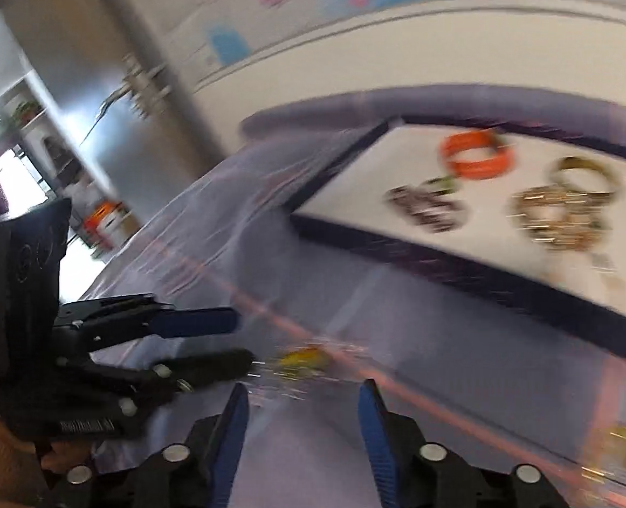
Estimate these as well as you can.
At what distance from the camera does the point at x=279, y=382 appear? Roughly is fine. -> About 0.18m.
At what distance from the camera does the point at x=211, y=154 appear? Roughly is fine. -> About 0.84m.
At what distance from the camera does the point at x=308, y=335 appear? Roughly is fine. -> About 0.20m.
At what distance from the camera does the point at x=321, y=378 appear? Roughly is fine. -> About 0.17m.
